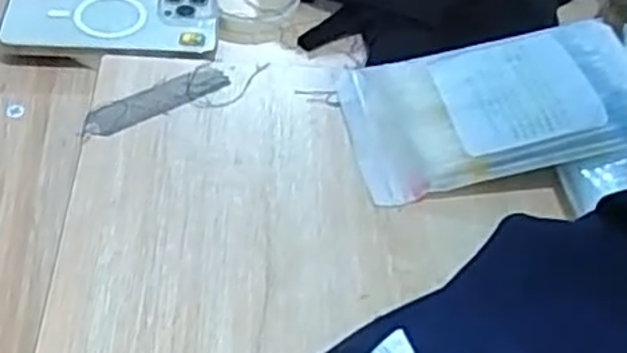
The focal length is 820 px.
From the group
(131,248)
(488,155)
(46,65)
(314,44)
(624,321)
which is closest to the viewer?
(624,321)

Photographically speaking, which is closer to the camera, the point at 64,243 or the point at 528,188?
the point at 64,243

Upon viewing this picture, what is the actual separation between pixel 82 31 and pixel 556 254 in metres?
0.36

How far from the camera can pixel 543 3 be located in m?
0.69

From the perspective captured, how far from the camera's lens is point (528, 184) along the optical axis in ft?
1.61

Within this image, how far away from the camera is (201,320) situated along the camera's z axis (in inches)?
16.31

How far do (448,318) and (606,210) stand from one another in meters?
0.09

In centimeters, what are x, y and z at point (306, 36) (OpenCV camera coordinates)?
(-0.6, -10.9, 63.5)

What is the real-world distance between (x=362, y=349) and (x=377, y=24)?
0.30m

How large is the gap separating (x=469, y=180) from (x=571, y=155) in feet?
0.19

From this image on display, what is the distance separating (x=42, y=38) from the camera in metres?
0.57

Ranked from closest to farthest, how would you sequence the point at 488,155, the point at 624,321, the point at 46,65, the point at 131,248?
1. the point at 624,321
2. the point at 131,248
3. the point at 488,155
4. the point at 46,65

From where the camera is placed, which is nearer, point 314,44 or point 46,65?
point 46,65

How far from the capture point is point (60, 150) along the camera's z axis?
538mm

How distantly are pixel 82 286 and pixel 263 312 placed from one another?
0.09 meters

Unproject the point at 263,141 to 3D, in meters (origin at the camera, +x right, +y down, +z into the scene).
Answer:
(-0.031, -0.021, 0.500)

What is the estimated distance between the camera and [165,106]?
51.2 centimetres

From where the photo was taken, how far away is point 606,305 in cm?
38.6

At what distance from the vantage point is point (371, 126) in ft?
1.69

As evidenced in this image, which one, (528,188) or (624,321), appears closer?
(624,321)

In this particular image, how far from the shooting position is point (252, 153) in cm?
49.2

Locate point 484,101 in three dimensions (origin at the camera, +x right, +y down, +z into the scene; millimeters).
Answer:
(101, -46, 503)

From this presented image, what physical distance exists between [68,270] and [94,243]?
2.0 cm
